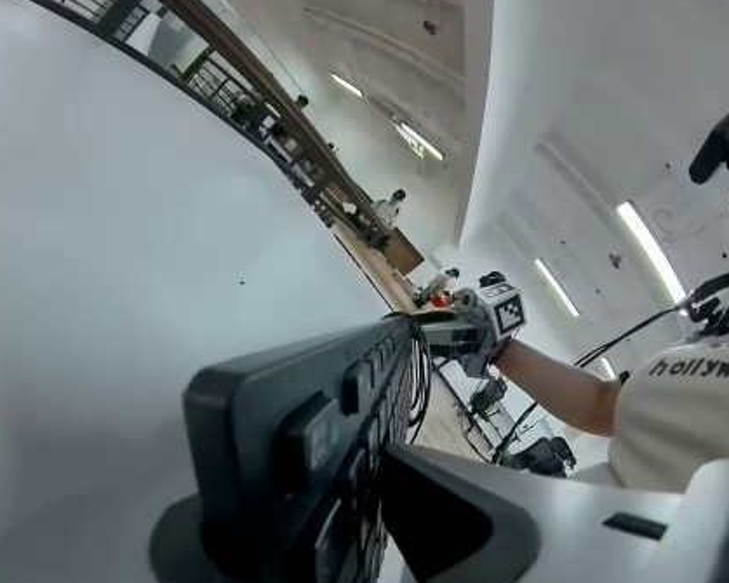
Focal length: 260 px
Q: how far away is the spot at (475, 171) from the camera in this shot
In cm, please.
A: About 255.1 centimetres from the camera.
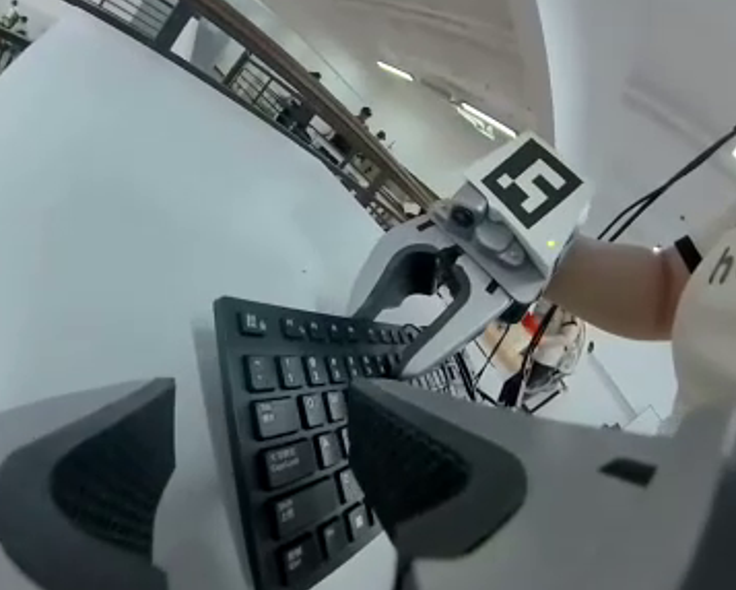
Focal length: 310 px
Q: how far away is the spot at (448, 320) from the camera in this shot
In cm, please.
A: About 23.1 centimetres from the camera.
